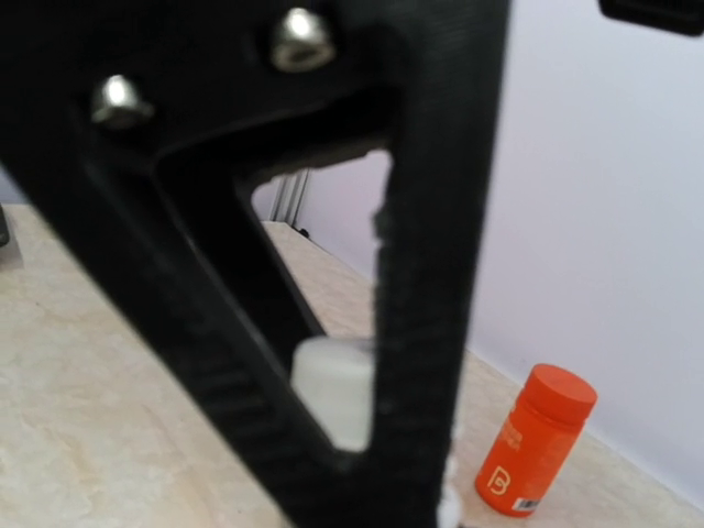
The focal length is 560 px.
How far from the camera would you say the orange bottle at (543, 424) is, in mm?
363 millimetres

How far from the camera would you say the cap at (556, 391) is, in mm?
359 millimetres

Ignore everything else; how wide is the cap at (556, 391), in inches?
1.9 inches

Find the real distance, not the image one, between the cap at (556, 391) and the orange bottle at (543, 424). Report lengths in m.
0.025 metres

